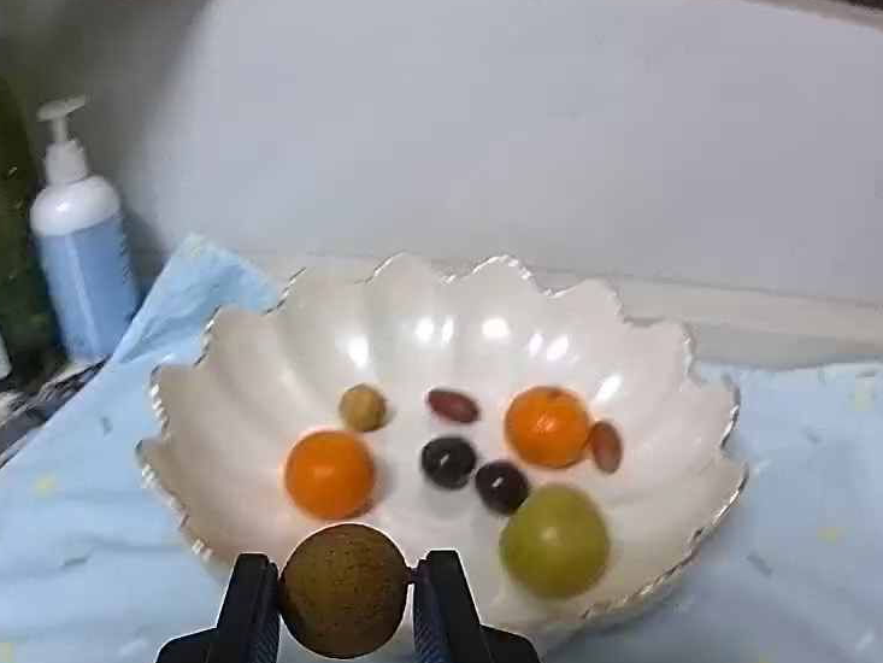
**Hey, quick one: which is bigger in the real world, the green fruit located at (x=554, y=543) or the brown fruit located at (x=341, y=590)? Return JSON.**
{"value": "green fruit"}

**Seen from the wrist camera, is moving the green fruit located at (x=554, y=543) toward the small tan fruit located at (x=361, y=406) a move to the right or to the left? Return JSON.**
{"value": "left"}

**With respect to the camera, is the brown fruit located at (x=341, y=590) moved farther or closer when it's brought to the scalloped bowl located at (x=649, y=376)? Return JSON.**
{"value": "farther"}

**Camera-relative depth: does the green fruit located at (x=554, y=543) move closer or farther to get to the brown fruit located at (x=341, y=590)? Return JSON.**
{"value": "closer"}

